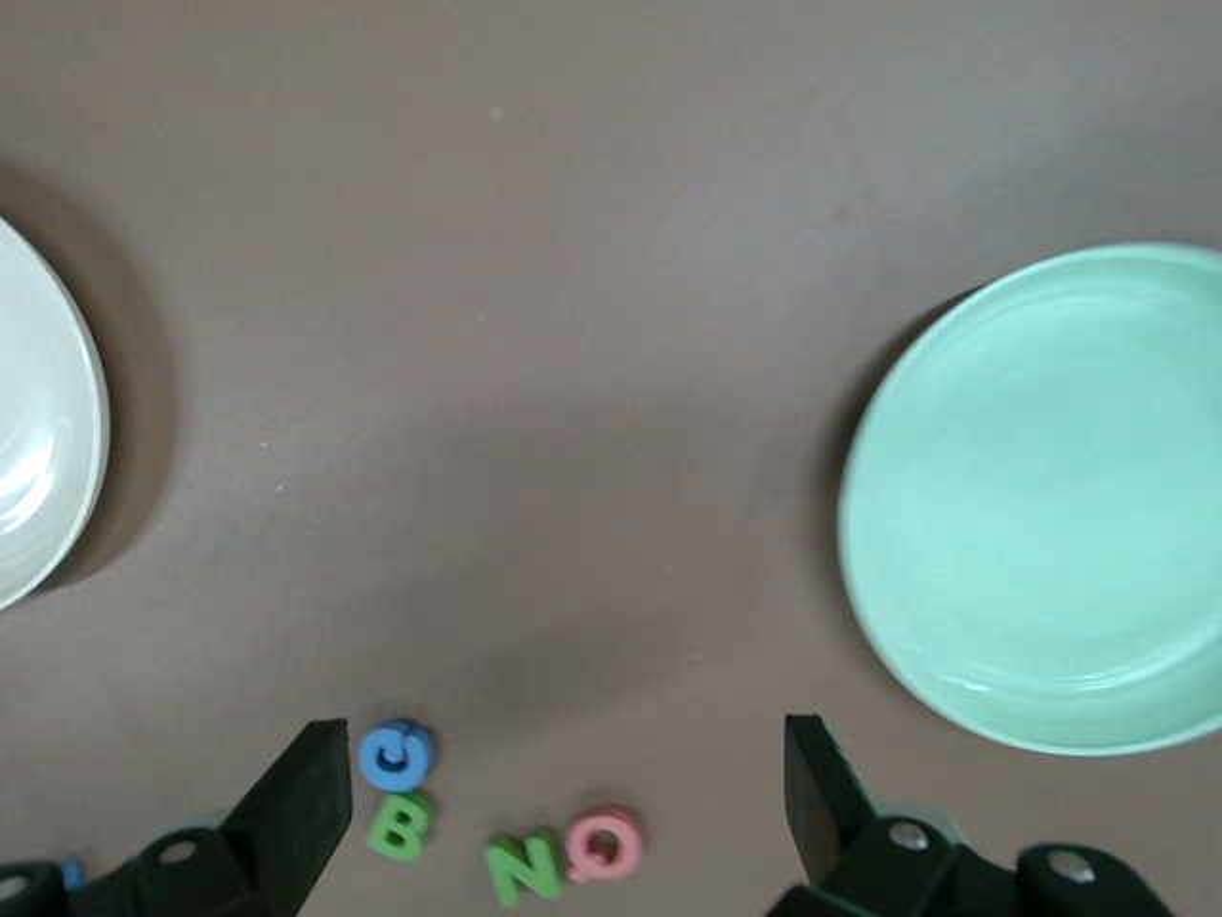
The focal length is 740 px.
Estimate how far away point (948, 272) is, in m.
0.294
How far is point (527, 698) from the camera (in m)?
0.332
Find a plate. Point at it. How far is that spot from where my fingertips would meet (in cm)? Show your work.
Where the fingertips would meet: pixel (566, 730), depth ≈ 16.4 cm
Plate: pixel (1033, 488), depth ≈ 30.0 cm
Forward = object depth − fingertip depth = 30.0 − 16.4 = 13.6 cm
Right of the fingertips ≈ 18.2 cm
Down from the fingertips ≈ -4.9 cm
Total distance = √(forward² + right² + down²) = √(13.6² + 18.2² + (-4.9)²) = 23.2 cm
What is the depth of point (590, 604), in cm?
32.3
